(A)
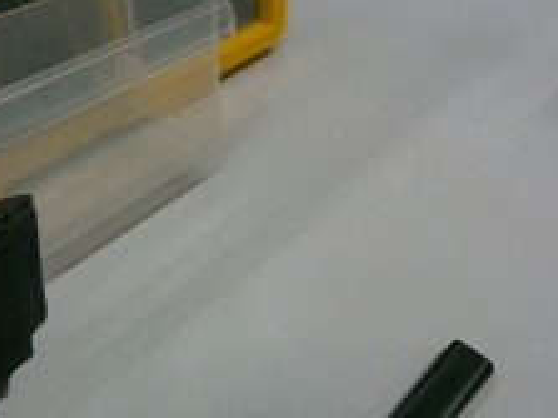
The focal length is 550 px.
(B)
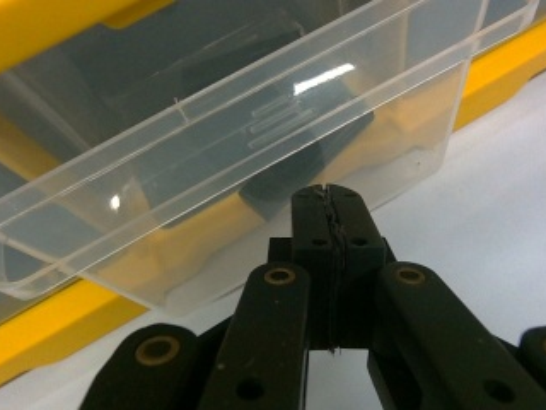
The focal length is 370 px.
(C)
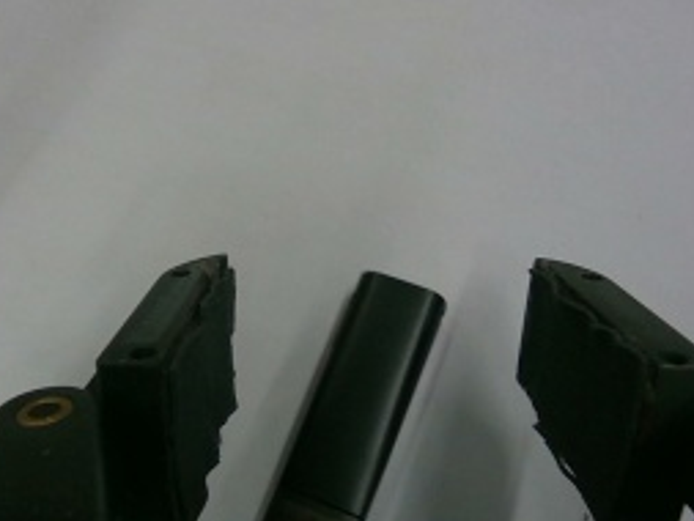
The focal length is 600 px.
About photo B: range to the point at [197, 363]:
5.9 cm
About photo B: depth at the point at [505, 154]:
15.6 cm
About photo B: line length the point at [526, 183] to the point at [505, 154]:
1.6 cm
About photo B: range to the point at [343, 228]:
8.5 cm
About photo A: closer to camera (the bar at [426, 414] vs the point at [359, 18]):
the bar at [426, 414]
